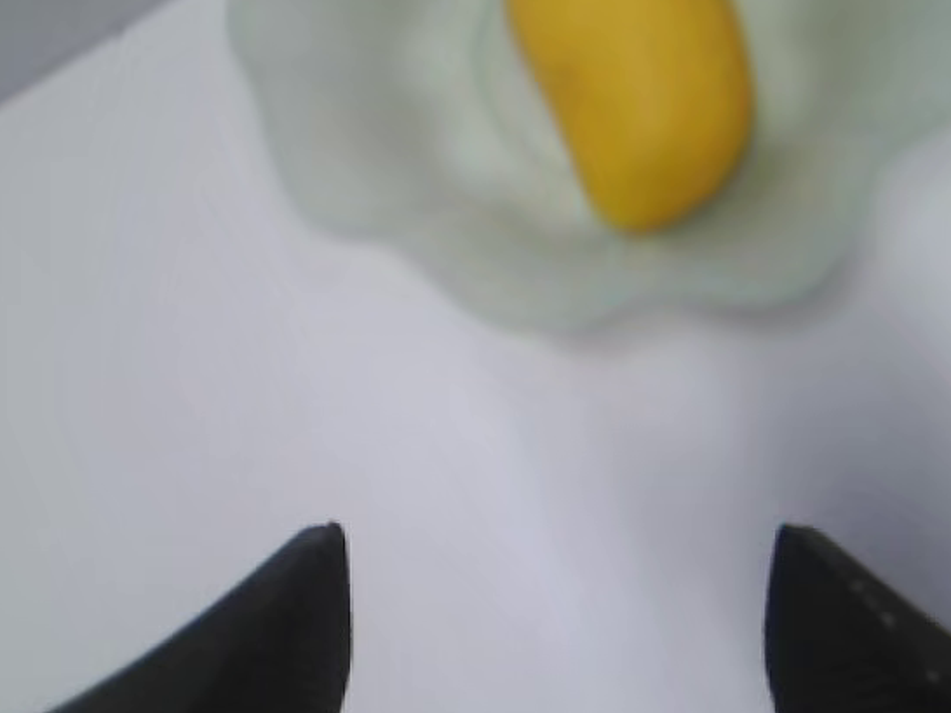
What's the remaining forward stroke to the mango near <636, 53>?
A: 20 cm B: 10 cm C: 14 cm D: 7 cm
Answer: C: 14 cm
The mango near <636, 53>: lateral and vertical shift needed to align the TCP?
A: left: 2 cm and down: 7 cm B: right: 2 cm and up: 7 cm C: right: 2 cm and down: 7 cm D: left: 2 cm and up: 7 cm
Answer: B: right: 2 cm and up: 7 cm
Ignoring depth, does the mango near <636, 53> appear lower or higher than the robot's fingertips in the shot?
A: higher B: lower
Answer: A: higher
